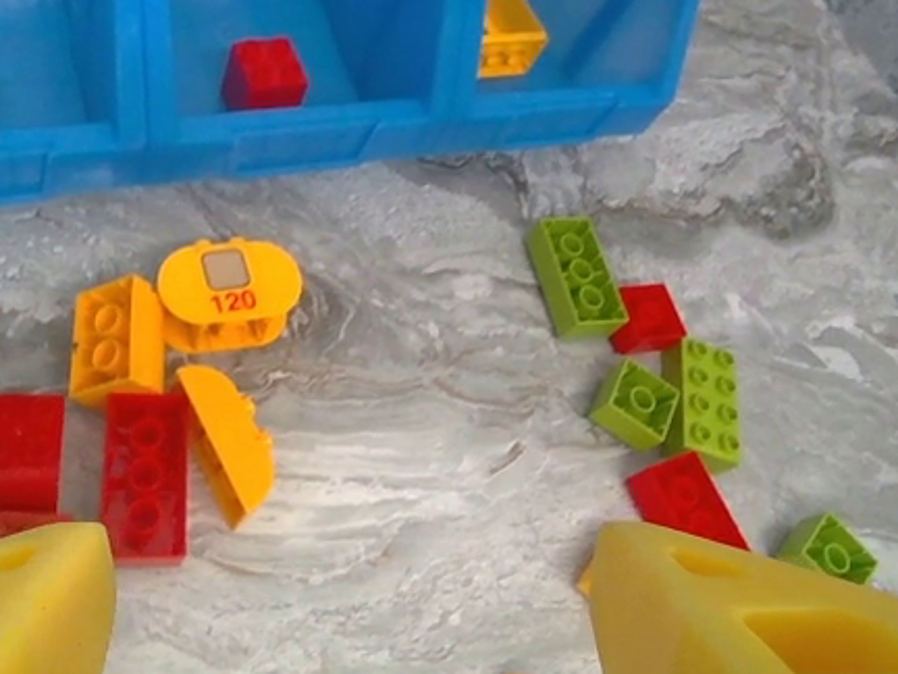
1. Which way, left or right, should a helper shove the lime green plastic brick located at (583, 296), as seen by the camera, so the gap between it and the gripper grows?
right
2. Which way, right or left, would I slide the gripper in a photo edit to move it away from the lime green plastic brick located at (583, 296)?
left
